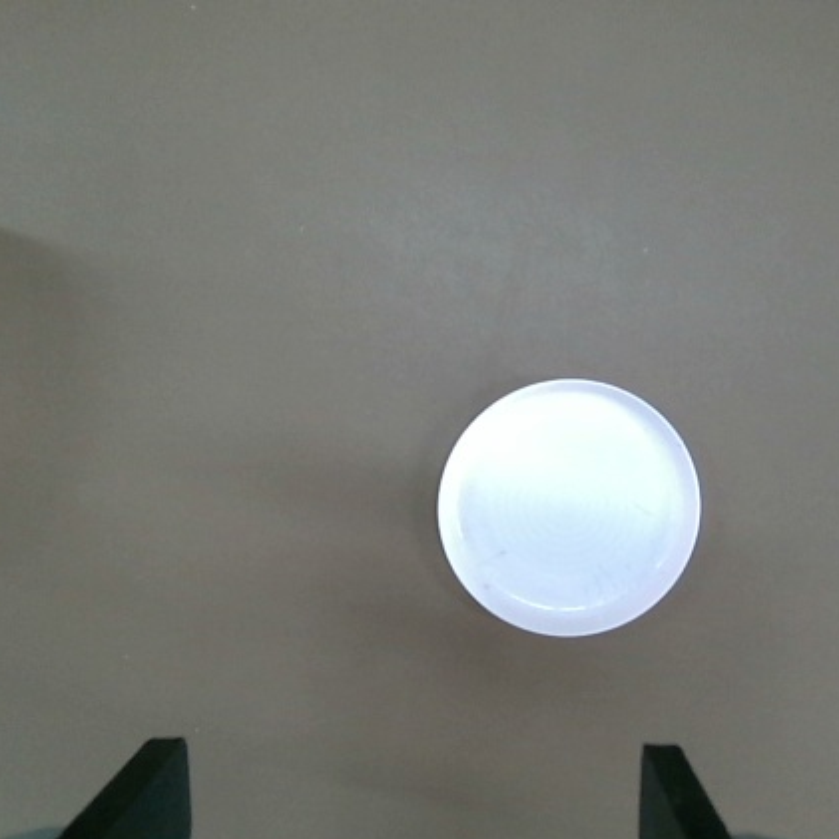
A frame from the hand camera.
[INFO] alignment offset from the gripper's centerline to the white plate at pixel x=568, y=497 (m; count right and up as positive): +0.083, +0.003
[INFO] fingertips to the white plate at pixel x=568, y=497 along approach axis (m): 0.395
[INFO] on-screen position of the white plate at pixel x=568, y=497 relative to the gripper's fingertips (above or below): above
